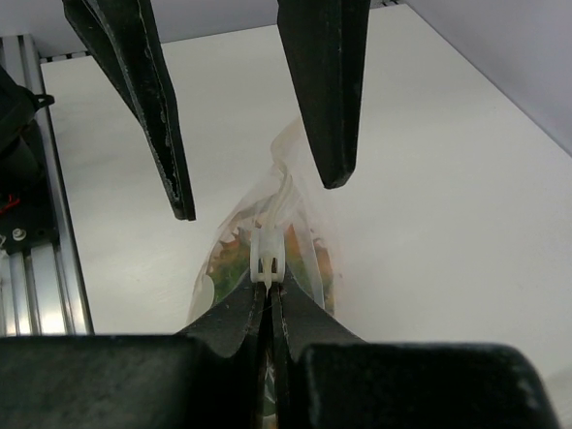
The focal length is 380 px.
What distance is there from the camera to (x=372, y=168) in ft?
1.742

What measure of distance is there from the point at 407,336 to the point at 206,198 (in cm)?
28.1

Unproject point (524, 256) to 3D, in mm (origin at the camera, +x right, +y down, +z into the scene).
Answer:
(299, 52, 478)

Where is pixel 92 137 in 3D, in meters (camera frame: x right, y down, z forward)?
(-0.261, -0.103, 0.504)

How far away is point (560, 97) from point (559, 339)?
394 millimetres

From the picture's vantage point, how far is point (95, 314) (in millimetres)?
379

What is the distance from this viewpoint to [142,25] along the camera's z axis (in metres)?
0.074

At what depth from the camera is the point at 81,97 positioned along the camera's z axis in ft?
1.784

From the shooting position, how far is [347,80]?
0.296 feet

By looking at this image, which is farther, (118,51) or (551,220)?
(551,220)

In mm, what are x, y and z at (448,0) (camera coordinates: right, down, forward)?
(312, -412, 729)

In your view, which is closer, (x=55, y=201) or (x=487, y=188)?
(x=55, y=201)

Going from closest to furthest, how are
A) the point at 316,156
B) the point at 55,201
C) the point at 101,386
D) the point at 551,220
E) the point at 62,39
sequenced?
the point at 101,386 < the point at 316,156 < the point at 55,201 < the point at 551,220 < the point at 62,39

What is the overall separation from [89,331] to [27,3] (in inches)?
20.60

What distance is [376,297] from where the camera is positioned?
42.5 cm

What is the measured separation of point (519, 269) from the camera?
1.528ft

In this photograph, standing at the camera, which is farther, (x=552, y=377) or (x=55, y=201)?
(x=55, y=201)

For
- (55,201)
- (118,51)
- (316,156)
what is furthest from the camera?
(55,201)

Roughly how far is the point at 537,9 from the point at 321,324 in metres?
0.723

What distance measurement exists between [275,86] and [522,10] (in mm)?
417

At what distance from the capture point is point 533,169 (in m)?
0.567

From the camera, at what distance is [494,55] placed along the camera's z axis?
679 millimetres

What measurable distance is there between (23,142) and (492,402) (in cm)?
49.4
